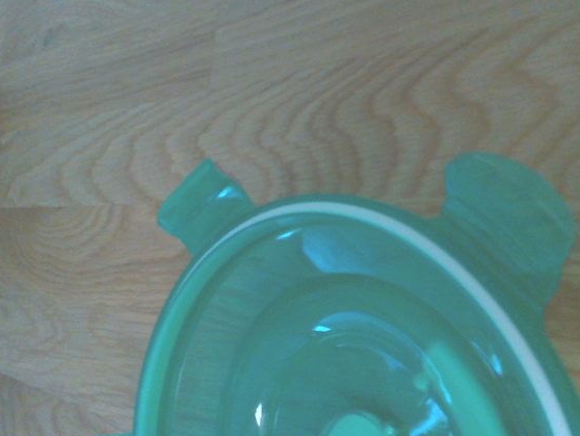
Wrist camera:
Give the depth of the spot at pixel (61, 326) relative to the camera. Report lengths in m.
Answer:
0.355 metres.
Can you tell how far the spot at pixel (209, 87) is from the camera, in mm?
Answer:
286 millimetres.
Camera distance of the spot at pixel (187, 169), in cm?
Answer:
29.1 centimetres.
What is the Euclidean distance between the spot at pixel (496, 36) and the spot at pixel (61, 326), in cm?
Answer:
27.5 centimetres.
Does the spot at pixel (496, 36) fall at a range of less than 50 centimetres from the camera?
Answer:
Yes.
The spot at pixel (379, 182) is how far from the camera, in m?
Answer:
0.215 metres.
